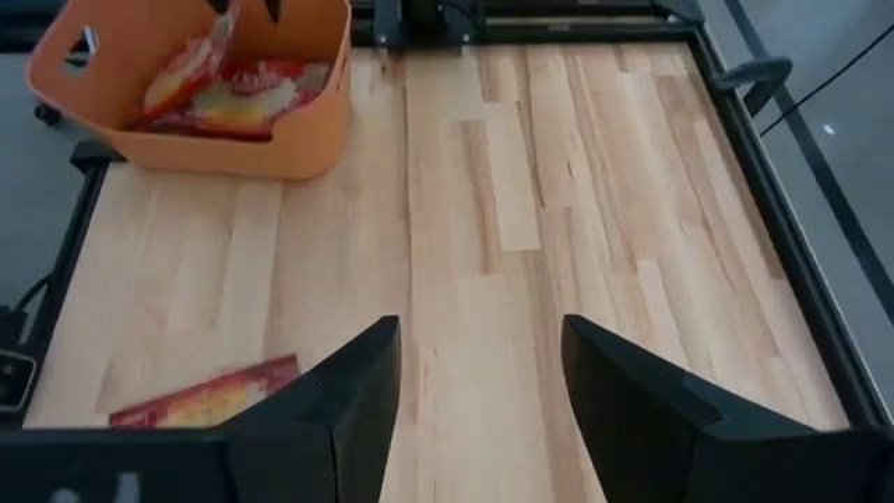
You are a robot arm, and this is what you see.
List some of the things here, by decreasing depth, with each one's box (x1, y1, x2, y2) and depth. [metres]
orange plastic basket: [27, 0, 351, 179]; 0.501 m
red snack packet: [138, 7, 237, 123]; 0.489 m
red snack packet: [154, 61, 330, 140]; 0.470 m
red snack packet: [109, 355, 299, 429]; 0.383 m

